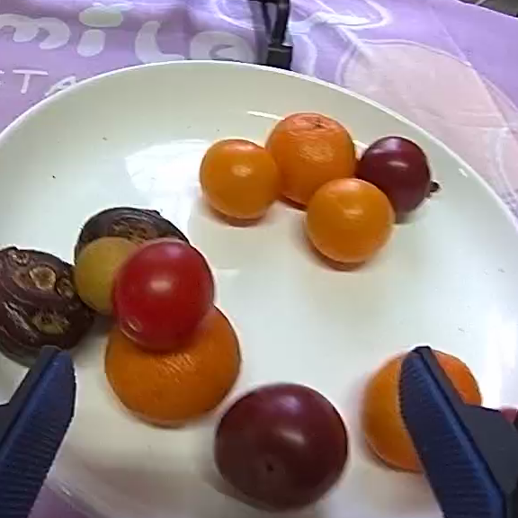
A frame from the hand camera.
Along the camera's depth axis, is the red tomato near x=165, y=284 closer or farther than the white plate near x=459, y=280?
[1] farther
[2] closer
[2]
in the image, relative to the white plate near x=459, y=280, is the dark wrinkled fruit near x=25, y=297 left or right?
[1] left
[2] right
[1]
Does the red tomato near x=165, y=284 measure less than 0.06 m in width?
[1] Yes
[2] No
[1]
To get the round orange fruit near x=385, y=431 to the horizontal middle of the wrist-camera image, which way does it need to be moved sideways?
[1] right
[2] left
[2]
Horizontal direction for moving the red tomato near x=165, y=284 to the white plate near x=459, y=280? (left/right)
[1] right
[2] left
[1]
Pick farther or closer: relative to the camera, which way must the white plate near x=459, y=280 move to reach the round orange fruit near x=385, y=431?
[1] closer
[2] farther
[1]
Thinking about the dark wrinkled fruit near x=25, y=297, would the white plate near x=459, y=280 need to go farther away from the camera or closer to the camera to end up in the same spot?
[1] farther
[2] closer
[2]
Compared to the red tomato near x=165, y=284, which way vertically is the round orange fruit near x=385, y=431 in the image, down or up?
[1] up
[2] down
[2]
